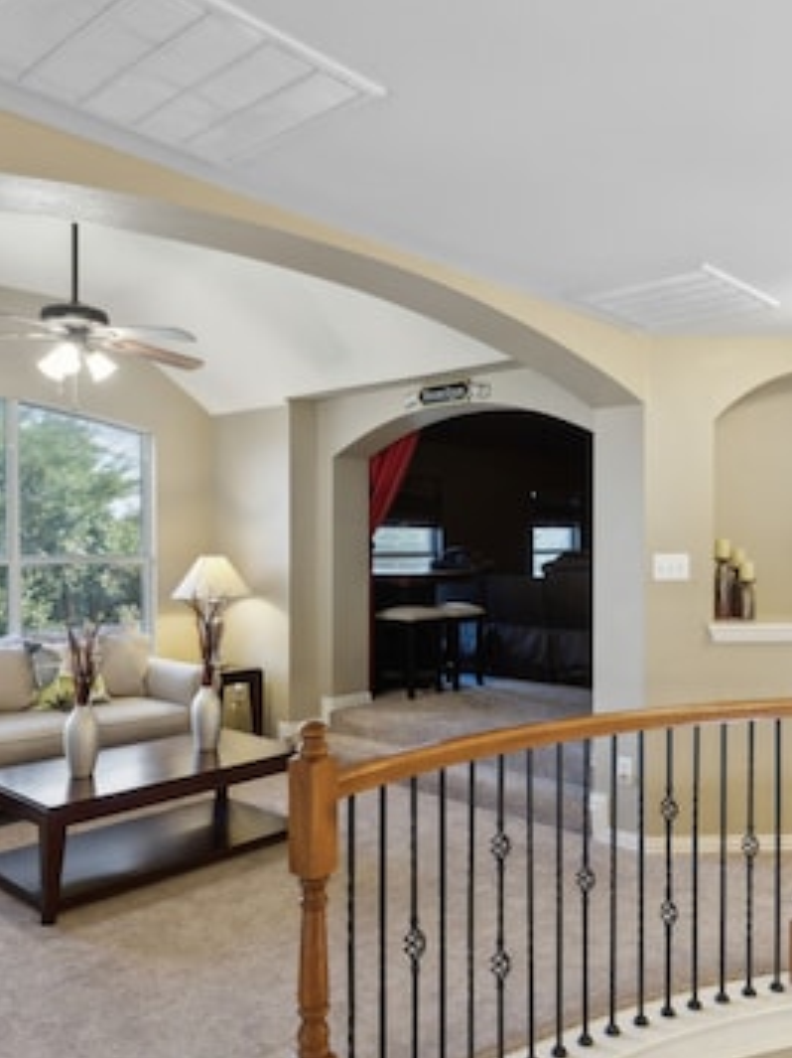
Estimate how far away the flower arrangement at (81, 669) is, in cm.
355.6
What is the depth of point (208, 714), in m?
4.016
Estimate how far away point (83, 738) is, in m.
3.580
